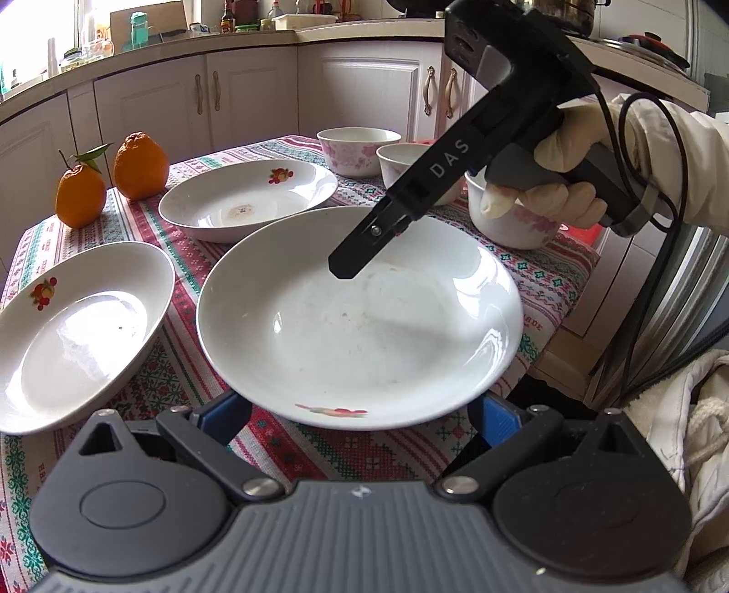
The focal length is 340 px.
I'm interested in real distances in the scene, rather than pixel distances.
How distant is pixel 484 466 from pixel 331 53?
1.235 m

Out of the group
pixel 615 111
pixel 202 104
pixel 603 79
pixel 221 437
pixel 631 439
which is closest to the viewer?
pixel 631 439

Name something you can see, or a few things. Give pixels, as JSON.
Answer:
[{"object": "cable", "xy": [668, 250]}]

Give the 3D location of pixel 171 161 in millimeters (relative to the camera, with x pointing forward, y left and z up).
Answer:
(920, 623, 476)

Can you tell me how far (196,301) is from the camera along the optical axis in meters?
0.223

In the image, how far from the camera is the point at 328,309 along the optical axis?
0.200 meters

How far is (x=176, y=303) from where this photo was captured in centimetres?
22.1

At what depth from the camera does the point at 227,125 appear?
0.997 m

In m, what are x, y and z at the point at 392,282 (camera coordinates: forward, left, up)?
(0.216, -0.020, 0.015)

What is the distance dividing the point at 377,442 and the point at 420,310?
8.1 cm

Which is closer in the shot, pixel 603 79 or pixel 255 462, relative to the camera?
pixel 255 462

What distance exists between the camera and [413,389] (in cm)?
15.7

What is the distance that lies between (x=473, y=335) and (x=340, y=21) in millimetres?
1675

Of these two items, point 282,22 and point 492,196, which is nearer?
point 492,196

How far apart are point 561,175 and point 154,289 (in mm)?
276

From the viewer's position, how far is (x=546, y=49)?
110 mm

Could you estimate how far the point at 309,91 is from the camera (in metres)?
1.076

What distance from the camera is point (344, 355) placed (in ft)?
0.566
